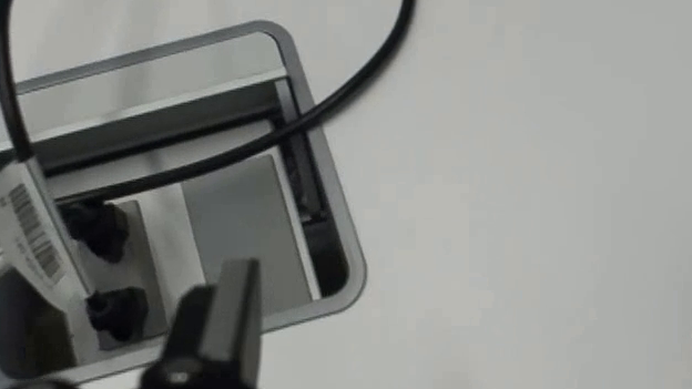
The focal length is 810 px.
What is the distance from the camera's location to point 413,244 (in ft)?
1.128

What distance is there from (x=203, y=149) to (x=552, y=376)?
184mm

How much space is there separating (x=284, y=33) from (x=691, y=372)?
0.237 m

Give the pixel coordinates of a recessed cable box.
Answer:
[343,286]

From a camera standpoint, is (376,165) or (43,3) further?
(43,3)

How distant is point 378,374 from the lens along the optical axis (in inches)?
12.53

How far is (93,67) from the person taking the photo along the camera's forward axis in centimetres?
40.3

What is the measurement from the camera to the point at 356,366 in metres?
0.320

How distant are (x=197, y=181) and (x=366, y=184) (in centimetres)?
7.7

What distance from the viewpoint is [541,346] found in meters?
0.319

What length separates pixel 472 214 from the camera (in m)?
0.349

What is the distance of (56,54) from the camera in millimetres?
410

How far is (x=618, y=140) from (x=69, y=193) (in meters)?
0.248

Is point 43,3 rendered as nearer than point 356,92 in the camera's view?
No

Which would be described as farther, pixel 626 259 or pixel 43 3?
pixel 43 3

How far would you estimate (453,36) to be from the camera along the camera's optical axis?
395 mm

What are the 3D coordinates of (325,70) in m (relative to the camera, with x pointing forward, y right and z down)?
(0.392, -0.010, -0.060)

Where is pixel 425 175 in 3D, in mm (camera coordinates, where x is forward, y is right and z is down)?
(359, 35, -8)
